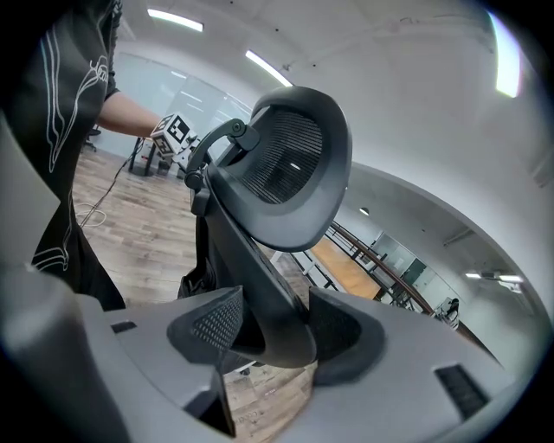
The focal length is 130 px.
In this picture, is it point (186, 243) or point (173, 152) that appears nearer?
point (173, 152)

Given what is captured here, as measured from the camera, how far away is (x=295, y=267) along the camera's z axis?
217.5cm

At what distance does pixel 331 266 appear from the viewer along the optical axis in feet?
3.38

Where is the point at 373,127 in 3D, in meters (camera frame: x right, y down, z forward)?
(1.927, -1.905, 1.916)

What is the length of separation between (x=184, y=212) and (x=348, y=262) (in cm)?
239.8

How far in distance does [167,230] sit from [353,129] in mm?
3808

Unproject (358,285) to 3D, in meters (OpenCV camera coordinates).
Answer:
(0.690, 0.536, 0.938)

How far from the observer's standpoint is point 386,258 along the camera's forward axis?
479.9 cm

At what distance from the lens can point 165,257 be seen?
995mm

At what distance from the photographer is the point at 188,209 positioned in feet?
6.21

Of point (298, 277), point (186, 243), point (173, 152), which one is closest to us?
point (173, 152)

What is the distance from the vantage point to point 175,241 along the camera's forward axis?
1229 mm

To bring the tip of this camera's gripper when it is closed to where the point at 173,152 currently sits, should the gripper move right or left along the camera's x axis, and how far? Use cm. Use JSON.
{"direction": "left", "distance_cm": 23.1}

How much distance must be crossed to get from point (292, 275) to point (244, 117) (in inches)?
147.83

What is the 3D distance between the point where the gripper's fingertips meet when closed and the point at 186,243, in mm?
1603

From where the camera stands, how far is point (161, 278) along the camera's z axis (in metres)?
0.81

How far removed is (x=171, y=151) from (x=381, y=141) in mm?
2906

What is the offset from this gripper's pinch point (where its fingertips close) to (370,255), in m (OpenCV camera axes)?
(1.309, 0.411, 1.474)

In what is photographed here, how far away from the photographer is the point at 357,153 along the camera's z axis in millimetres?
2038

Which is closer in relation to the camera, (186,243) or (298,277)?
(186,243)

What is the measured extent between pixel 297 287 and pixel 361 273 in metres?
0.88

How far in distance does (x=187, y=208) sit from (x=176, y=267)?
1266mm

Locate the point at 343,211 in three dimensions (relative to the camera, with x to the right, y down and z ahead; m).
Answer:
(2.982, -0.502, 5.525)

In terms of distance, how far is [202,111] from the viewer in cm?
226.8

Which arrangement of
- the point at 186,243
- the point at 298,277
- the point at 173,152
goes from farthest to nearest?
the point at 298,277 → the point at 186,243 → the point at 173,152
